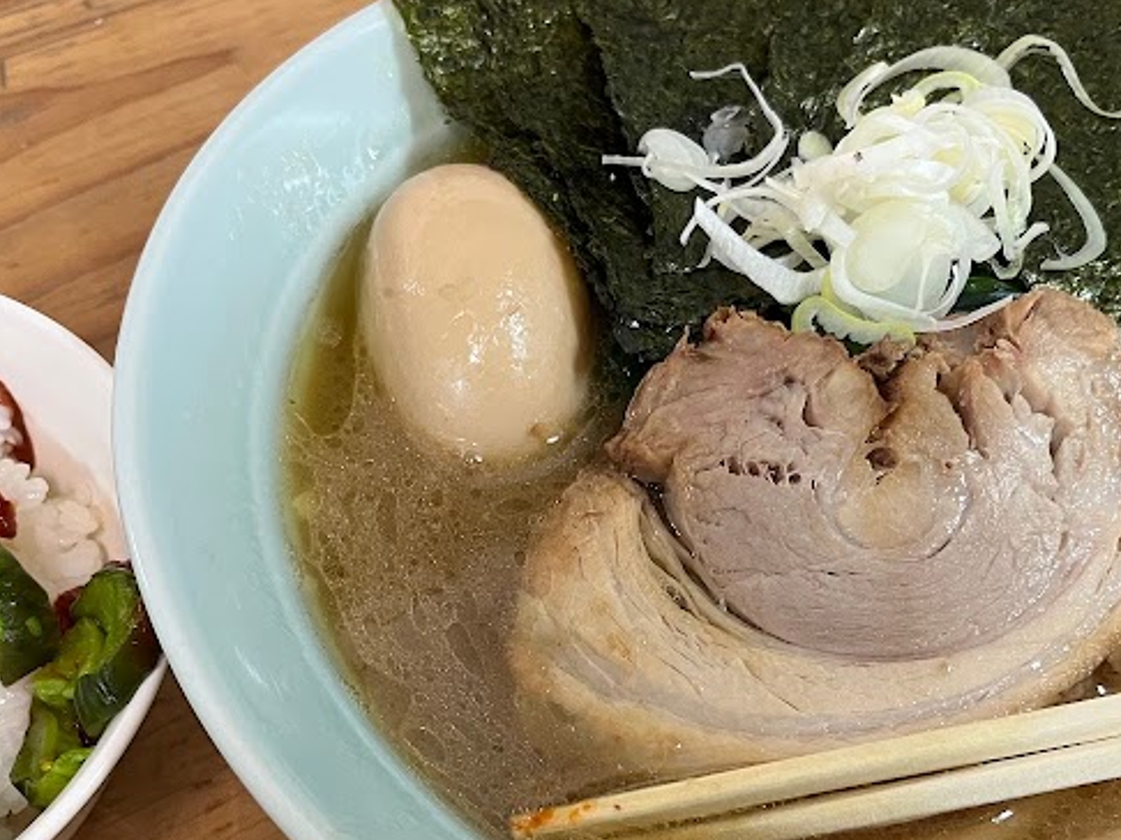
Say the depth of the soft boiled egg at column 476, row 315. (Unit: mm) Answer in a sentence.
I'd say 270mm.
Range to the sliced roast pork at column 863, row 541 in mm? Tell me briefly.
Roughly 248mm.
What distance is the point at column 1006, row 508 from the camera at in mm? Answer in a sentence.
I'd say 249mm.
Which one is less deep in the scene, the point at column 400, row 391 or the point at column 137, row 395? Answer in a sentence.
The point at column 137, row 395 is closest.
Could you estimate how far the point at column 252, row 372 is from the camera in mm? Answer in a sentence.
Its depth is about 264mm.
